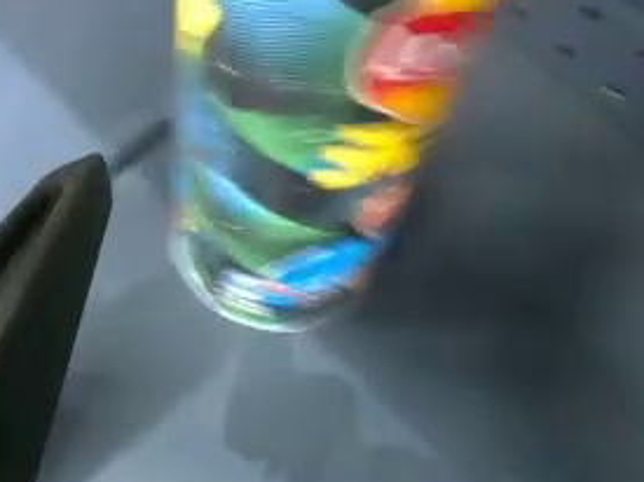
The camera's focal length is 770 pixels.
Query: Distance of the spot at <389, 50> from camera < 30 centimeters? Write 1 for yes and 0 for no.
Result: 1
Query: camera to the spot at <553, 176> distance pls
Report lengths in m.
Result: 0.299 meters
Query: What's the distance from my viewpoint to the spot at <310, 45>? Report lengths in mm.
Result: 118 millimeters
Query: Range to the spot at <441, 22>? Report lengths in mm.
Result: 113 millimeters
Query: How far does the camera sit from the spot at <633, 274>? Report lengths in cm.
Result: 28.7 centimeters
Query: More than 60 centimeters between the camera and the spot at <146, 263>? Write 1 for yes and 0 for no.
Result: 0
